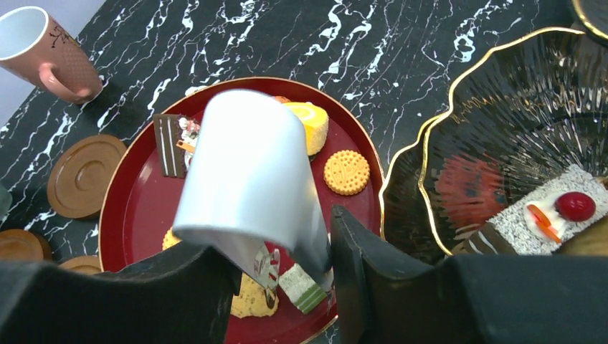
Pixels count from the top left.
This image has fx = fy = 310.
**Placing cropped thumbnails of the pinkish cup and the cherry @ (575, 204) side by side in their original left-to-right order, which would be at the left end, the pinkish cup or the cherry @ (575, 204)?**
The pinkish cup

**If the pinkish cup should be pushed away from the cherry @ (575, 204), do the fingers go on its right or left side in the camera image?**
Right

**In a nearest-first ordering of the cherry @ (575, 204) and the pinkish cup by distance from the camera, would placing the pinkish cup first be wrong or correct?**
Wrong

